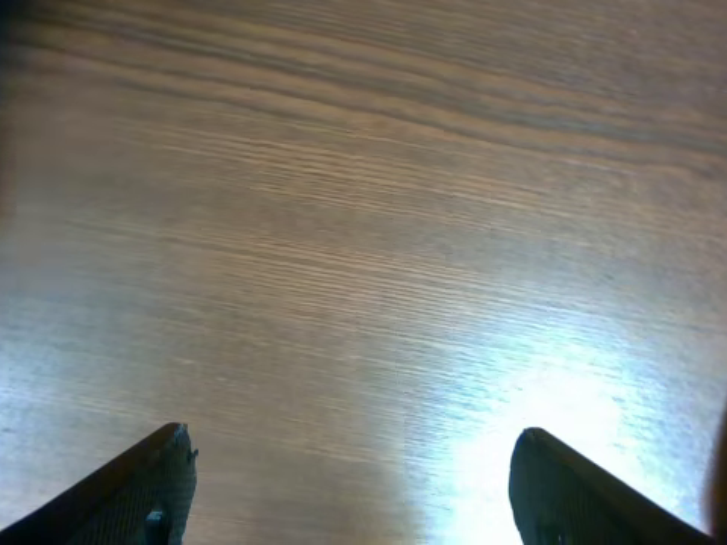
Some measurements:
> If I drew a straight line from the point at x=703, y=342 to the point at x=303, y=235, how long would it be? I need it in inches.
8.4 in.
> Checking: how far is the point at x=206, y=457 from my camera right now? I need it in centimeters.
27.5 cm.
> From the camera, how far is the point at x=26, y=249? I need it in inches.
9.6 in.
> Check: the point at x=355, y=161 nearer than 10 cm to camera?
No.
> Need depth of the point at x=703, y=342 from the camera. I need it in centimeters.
25.6 cm.
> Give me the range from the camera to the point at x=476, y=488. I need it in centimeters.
27.8 cm.
